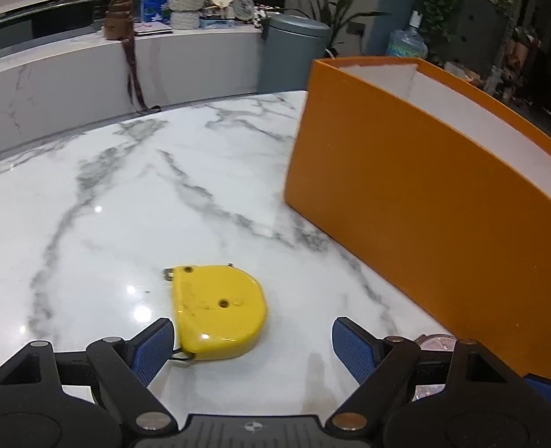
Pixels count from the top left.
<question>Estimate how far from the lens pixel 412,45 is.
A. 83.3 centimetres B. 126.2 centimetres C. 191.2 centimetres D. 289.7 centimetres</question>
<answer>C</answer>
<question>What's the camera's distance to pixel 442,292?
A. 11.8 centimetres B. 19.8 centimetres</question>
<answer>B</answer>
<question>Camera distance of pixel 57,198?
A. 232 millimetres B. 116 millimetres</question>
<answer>A</answer>
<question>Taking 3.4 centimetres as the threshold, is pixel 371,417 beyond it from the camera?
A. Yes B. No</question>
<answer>A</answer>
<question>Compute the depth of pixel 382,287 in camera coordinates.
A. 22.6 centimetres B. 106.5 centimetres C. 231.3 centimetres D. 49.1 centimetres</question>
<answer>A</answer>
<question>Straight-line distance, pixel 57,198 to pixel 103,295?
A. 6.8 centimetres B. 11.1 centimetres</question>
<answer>B</answer>
